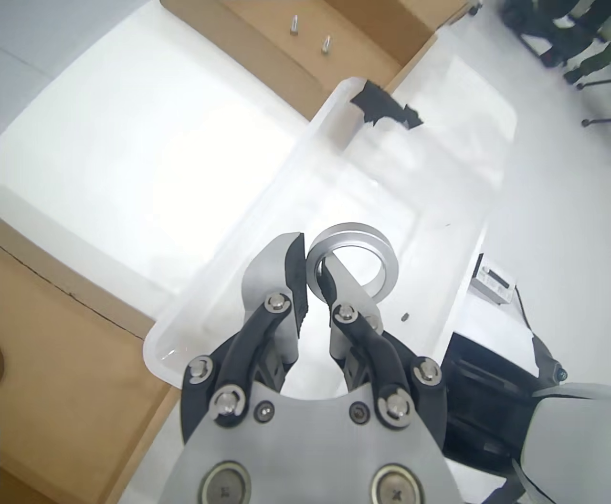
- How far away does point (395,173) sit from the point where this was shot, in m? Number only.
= 0.332
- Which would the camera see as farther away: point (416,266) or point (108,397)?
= point (416,266)
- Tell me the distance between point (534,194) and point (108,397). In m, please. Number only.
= 1.905
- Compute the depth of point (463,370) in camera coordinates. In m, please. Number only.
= 0.630
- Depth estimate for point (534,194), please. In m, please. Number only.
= 1.236
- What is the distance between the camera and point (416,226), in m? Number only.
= 0.329
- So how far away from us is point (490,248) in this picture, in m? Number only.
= 1.074
